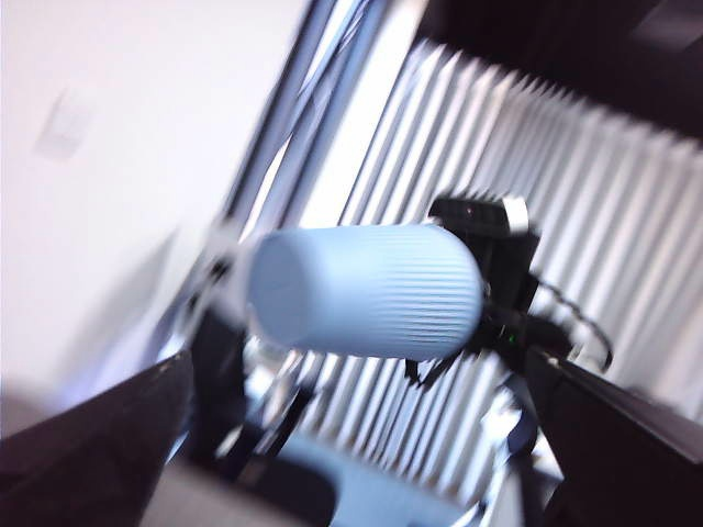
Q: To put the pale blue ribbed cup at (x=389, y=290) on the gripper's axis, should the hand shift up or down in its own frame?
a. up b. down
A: b
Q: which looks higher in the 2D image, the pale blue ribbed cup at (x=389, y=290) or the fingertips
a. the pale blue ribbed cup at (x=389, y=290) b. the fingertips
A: a
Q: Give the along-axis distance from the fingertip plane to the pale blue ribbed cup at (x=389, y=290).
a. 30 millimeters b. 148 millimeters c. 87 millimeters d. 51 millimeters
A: b
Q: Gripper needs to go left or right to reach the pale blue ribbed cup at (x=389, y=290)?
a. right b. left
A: a
